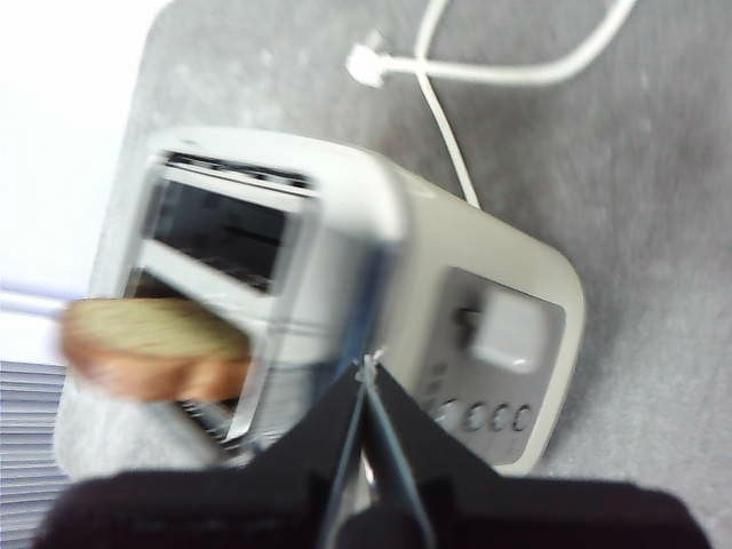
point (154, 278) distance to camera (millimeters): 304
distance from point (390, 299) to point (514, 152) (millimeters): 230
estimated 3D distance, point (154, 278) to point (539, 85) (millimeters): 284
camera range to point (390, 299) (millimeters): 177
dist point (467, 247) to point (77, 220) (millimeters): 1148
sensor-to-point (467, 247) distance (millimeters): 205
